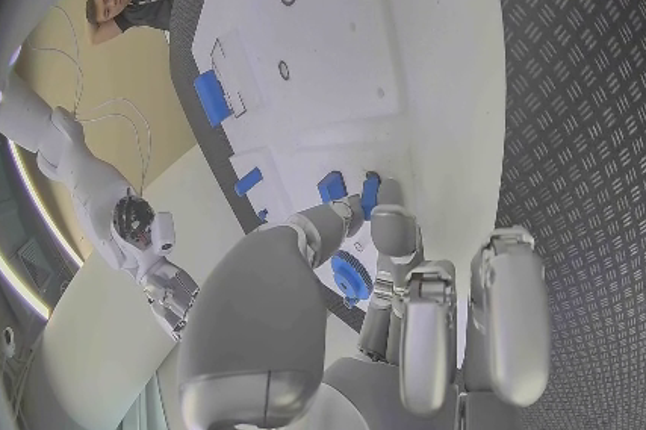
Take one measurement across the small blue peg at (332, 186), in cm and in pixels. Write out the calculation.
Physical span ≈ 2.0 cm
Edge pixels: (318, 190), (344, 183)
Span in pixels = √((344 - 318)² + (190 - 183)²) = 27 px
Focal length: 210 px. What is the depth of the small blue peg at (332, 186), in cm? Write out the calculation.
Depth = focal length × physical span / span in pixels = 210 × 2.0 / 27 = 15.6 cm
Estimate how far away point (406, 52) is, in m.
0.077
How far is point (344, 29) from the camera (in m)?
0.082
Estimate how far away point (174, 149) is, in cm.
99.7
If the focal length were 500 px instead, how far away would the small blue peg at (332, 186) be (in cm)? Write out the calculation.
Depth = focal length × physical span / span in pixels = 500 × 2.0 / 27 = 37.0 cm
